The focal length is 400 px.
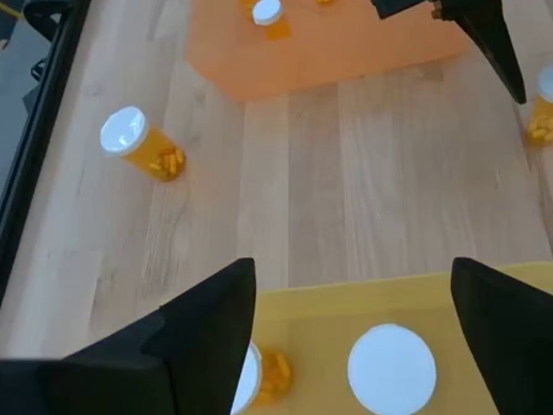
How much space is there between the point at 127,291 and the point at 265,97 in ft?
0.714

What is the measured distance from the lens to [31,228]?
0.444 m

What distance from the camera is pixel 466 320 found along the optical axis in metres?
0.093

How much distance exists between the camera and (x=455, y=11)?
0.658ft

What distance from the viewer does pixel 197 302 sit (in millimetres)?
81

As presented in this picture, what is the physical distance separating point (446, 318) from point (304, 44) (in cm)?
23.4

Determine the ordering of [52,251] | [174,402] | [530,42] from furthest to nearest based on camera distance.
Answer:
[52,251], [530,42], [174,402]

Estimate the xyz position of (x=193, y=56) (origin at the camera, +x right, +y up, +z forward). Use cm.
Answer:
(-7.0, 13.1, 35.4)

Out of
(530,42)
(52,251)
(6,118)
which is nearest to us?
(530,42)

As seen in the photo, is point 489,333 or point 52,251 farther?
point 52,251

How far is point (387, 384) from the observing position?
19.4cm

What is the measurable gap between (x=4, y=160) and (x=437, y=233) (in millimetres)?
2193

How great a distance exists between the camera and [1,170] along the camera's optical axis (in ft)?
6.408

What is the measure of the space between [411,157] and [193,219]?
19.7cm

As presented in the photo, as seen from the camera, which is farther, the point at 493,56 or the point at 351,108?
the point at 351,108

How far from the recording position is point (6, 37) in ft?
7.876

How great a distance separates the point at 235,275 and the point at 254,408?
0.225 m

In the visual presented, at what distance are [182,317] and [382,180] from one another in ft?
0.857

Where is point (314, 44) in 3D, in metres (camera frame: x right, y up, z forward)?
(0.032, 0.132, 0.321)

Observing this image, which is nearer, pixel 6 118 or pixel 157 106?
pixel 157 106

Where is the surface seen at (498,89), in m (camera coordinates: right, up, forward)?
(0.178, 0.095, 0.301)

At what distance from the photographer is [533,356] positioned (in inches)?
2.66

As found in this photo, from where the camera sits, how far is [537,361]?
6.6 centimetres
